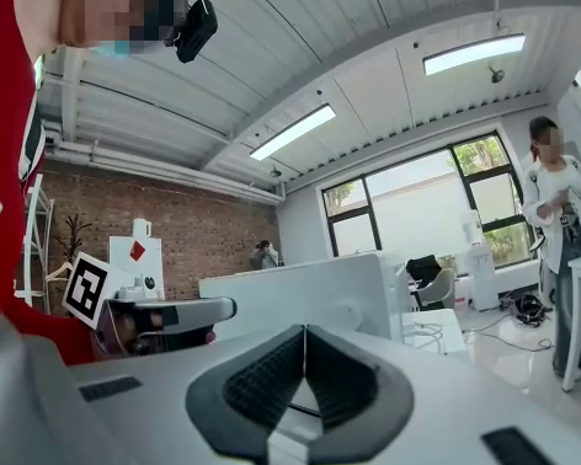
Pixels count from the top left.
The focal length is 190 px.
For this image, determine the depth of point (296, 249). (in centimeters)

376.9

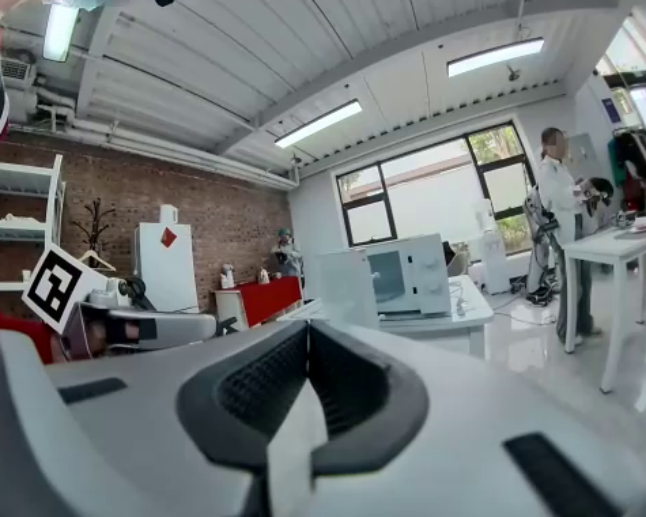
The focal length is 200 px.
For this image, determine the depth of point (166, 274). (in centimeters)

158.3

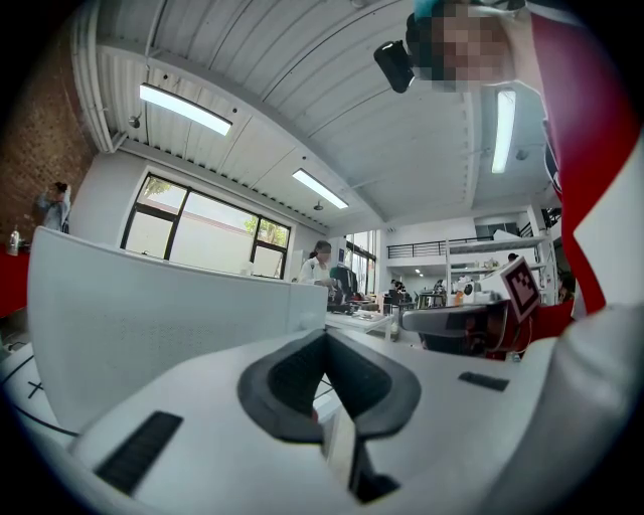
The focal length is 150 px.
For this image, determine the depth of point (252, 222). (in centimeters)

324.1

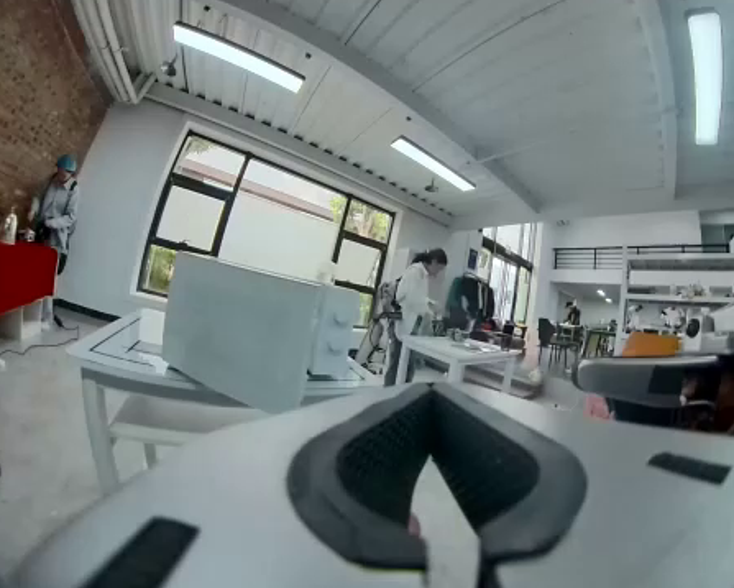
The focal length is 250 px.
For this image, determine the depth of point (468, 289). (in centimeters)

450.1

